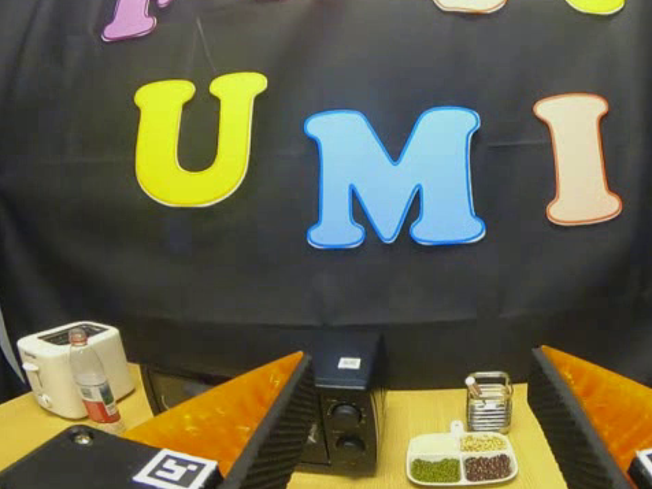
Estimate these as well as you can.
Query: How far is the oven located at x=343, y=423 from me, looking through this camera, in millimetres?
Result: About 532 mm.
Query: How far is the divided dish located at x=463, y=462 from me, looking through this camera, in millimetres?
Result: About 558 mm.
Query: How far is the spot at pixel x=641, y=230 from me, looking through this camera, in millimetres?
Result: About 732 mm.
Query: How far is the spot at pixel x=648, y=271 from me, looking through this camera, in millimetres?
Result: About 734 mm.
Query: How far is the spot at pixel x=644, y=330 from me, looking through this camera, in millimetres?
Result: About 734 mm.
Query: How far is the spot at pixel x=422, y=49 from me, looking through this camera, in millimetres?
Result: About 822 mm.
